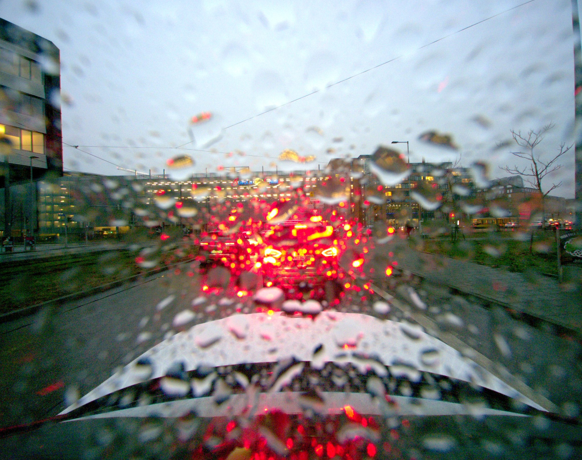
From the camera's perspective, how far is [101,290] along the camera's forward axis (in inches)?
221

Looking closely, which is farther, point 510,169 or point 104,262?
point 104,262

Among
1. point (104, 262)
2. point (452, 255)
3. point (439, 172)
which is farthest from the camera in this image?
point (439, 172)

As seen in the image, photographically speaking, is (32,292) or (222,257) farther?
(222,257)

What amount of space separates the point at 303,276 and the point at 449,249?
10766 millimetres

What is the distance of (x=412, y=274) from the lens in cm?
701

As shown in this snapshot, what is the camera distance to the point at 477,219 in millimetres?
61019

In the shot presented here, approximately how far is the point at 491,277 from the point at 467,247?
787 centimetres

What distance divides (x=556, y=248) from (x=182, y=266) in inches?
475

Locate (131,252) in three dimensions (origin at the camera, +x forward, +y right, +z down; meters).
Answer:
(16.13, -12.11, 1.73)

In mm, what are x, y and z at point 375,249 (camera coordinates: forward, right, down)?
(13205, 4892, 1271)

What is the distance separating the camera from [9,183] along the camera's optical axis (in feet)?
62.2

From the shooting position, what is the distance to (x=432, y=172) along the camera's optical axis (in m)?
14.7

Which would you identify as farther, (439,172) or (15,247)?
(15,247)

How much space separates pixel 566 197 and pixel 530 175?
487 centimetres

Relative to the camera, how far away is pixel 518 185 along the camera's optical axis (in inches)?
351

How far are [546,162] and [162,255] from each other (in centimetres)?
1865

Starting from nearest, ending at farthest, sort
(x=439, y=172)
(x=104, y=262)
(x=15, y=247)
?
(x=104, y=262), (x=439, y=172), (x=15, y=247)

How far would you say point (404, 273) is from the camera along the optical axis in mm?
7474

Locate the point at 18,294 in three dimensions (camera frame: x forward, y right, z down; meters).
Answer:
(4.97, -6.31, 1.48)

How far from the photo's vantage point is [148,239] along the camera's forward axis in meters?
47.3

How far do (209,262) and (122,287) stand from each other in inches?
150

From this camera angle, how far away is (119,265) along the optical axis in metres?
9.37
